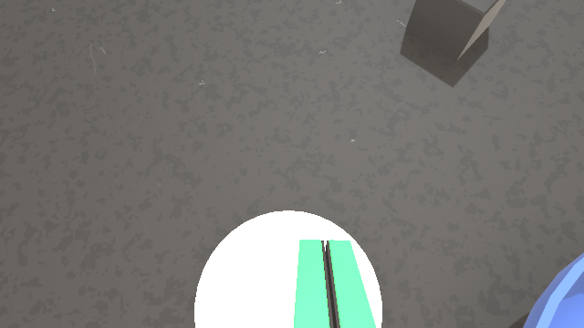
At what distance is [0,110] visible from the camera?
0.686 feet

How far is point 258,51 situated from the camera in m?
0.216

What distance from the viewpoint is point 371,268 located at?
0.161 m

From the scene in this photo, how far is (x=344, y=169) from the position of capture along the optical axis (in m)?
0.184

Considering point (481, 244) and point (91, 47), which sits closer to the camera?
point (481, 244)

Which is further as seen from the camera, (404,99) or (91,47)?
(91,47)

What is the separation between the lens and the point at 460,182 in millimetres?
178

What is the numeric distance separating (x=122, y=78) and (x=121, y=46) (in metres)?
0.026

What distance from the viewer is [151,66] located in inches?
8.49

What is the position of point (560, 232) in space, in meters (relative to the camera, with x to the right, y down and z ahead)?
(0.131, 0.034, 0.166)

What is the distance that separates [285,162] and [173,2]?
0.473 ft

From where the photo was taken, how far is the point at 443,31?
7.71 inches

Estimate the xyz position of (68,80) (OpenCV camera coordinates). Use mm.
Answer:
(-141, -53, 215)

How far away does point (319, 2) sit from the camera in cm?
22.9

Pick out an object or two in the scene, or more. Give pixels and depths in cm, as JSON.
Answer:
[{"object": "block", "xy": [452, 23], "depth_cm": 18.8}, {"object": "coaster", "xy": [267, 272], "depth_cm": 16.2}]

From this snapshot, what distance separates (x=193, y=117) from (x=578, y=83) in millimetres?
223

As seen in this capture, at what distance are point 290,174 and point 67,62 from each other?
0.542 ft
